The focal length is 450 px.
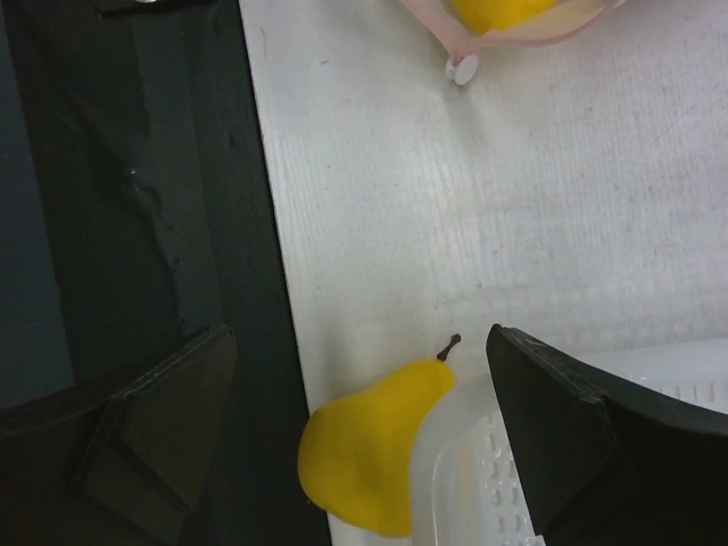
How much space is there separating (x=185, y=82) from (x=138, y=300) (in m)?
0.127

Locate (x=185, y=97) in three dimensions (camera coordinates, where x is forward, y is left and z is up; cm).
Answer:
(25.2, 10.0, 9.9)

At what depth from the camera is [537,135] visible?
246 mm

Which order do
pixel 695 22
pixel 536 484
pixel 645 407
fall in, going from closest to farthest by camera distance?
pixel 645 407
pixel 536 484
pixel 695 22

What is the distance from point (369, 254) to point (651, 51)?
0.190m

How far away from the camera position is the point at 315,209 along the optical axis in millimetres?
252

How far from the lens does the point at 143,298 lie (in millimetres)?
256

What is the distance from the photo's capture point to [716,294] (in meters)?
0.245

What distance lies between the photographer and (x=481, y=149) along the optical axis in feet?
0.813

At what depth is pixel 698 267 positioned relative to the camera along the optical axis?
0.805 ft

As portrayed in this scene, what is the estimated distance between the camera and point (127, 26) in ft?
0.824

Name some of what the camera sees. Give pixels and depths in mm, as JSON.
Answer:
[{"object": "pear", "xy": [370, 449], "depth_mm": 201}, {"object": "black strip", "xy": [148, 228], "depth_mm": 255}]

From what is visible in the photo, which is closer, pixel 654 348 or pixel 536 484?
pixel 536 484

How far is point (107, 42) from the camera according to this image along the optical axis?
0.252 m

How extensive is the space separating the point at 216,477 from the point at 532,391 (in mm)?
216

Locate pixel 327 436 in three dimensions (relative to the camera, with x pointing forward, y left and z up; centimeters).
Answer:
(20.6, 1.6, -7.6)

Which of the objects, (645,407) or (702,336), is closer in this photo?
(645,407)

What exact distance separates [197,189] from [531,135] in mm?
189
